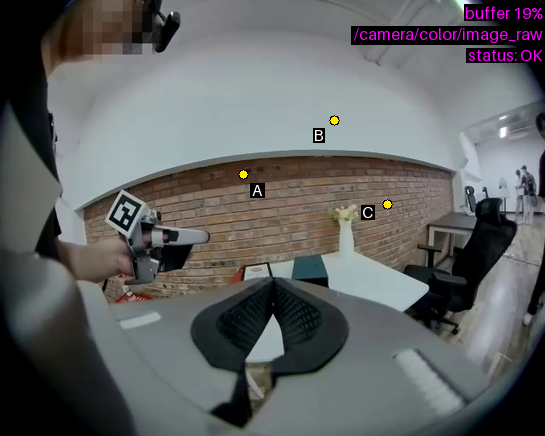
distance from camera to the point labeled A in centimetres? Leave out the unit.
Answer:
79.7
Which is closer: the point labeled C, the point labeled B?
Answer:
point labeled B
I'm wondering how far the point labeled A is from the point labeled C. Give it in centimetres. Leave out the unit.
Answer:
119.3
